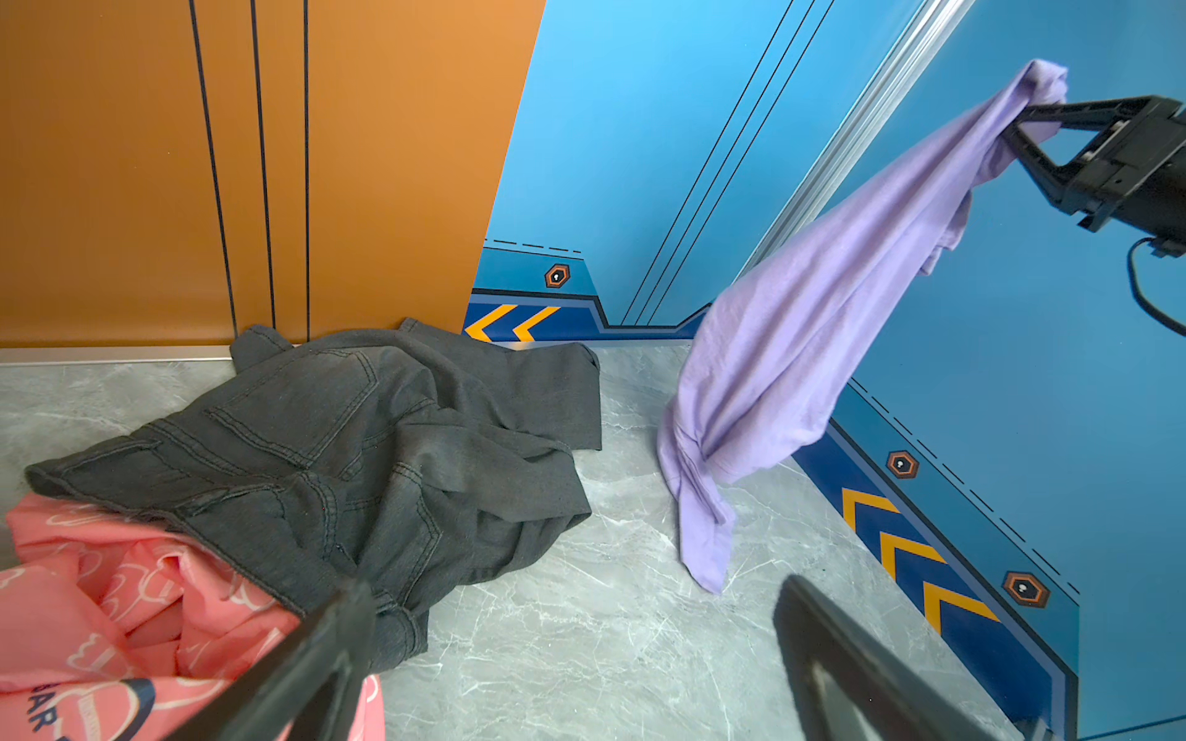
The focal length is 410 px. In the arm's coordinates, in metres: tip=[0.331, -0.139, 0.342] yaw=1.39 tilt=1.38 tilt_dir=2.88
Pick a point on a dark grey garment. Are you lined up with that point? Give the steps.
Dark grey garment: at (359, 449)
Going straight down, the gripper lands: below the image
Offset right in the image ~ -0.111 m
Offset up in the image ~ 0.218 m
Image right, in the arm's axes = (cos(yaw), sin(yaw)) = (cos(1.39), sin(1.39)) = (0.180, 0.984)
Image up, in the arm's axes = (-sin(yaw), cos(yaw)) = (-0.984, 0.180)
Move = offset right * image right + offset up * image up = -0.111 * (0.180, 0.984) + 0.218 * (-0.984, 0.180) = (-0.234, -0.070) m
New position = tip + move = (0.331, -0.139) + (-0.234, -0.070) = (0.097, -0.209) m
Length of the move = sqrt((-0.234)**2 + (-0.070)**2) = 0.244 m
Lined up (within 0.02 m)? 0.244 >= 0.02, so no
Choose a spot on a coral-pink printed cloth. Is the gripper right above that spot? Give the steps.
Coral-pink printed cloth: at (96, 610)
Going straight down, the gripper lands: below the image
Offset right in the image ~ -0.194 m
Offset up in the image ~ 0.064 m
Image right, in the arm's axes = (cos(yaw), sin(yaw)) = (cos(1.39), sin(1.39)) = (0.180, 0.984)
Image up, in the arm's axes = (-sin(yaw), cos(yaw)) = (-0.984, 0.180)
Move = offset right * image right + offset up * image up = -0.194 * (0.180, 0.984) + 0.064 * (-0.984, 0.180) = (-0.098, -0.179) m
New position = tip + move = (0.331, -0.139) + (-0.098, -0.179) = (0.233, -0.318) m
Length of the move = sqrt((-0.098)**2 + (-0.179)**2) = 0.204 m
Lined up (within 0.02 m)? 0.204 >= 0.02, so no
